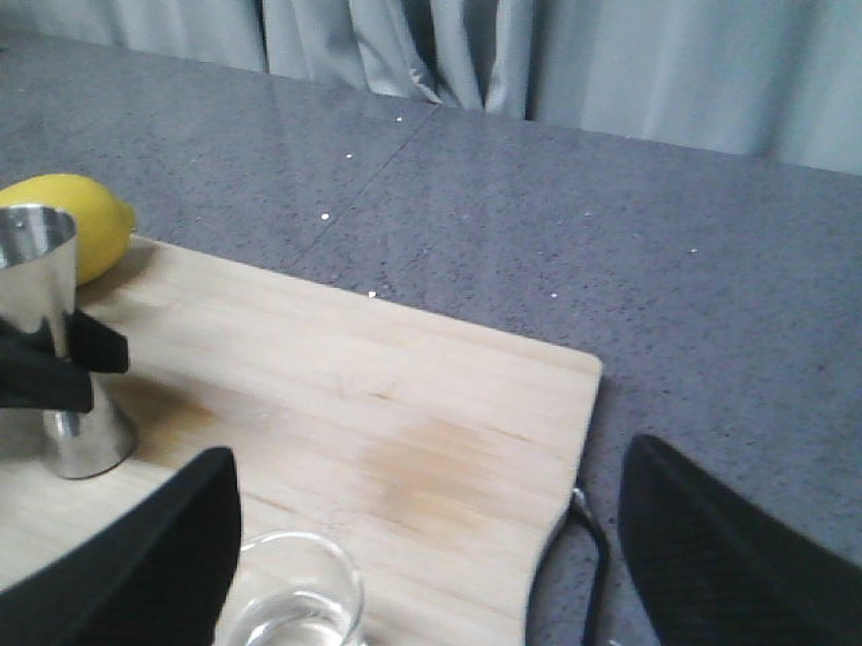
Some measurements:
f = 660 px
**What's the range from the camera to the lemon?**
382 millimetres

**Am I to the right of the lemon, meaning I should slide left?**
Yes

